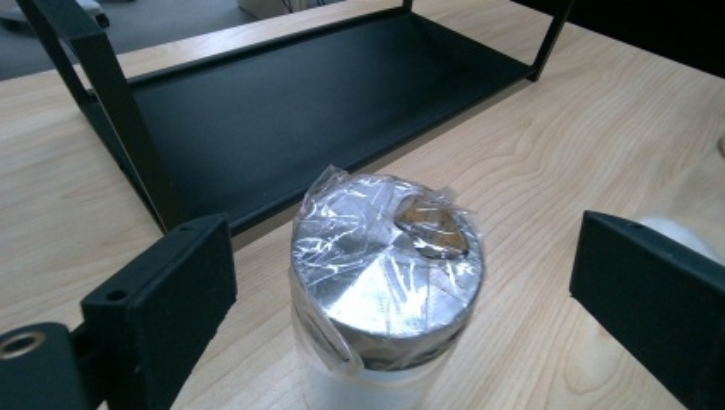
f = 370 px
From this photo, how wide is the plastic-wrapped jar lid?

~5.4 centimetres.

For this image, determine the depth of the plastic-wrapped jar lid.

~10.8 centimetres.

